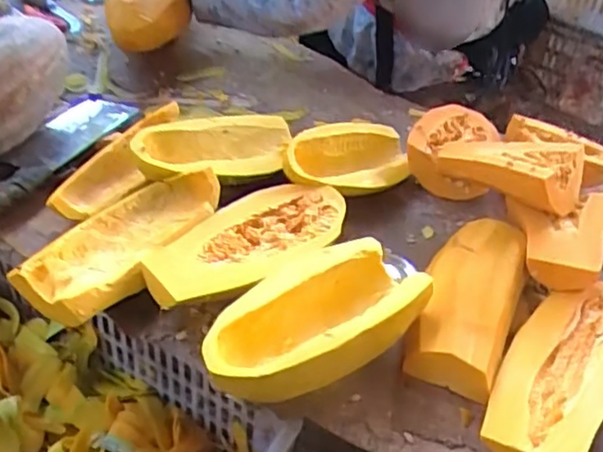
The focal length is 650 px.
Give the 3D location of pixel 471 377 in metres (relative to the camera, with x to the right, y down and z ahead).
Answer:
(0.153, 0.136, 0.592)

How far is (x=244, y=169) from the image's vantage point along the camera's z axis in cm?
77.4

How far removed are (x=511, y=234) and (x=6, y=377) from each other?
0.580 metres

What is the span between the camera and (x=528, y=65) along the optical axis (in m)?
1.373

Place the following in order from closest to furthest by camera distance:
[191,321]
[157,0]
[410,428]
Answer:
[410,428]
[191,321]
[157,0]

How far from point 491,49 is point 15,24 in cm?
85.0

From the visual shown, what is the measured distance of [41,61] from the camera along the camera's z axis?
2.590 ft

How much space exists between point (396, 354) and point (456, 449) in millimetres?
101

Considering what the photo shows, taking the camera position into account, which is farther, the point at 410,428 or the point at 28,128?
the point at 28,128

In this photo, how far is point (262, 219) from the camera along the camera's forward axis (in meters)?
0.708

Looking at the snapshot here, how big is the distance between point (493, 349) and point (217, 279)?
0.263 m

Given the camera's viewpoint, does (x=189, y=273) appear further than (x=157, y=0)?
No

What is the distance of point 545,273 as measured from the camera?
2.287 ft

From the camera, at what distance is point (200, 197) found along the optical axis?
0.722 meters

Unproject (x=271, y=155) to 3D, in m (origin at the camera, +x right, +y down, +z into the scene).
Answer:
(-0.037, -0.086, 0.798)

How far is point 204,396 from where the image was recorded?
0.691m

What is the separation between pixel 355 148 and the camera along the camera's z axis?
2.714 ft

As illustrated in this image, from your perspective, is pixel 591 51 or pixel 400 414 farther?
pixel 591 51

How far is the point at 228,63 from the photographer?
3.360 feet

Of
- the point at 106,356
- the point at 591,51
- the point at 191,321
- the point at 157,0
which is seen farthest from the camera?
the point at 591,51

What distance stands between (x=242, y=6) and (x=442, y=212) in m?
0.442

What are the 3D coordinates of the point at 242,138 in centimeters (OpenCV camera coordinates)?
(-7.5, -11.1, 82.6)

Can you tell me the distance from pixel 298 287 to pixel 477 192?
306 millimetres
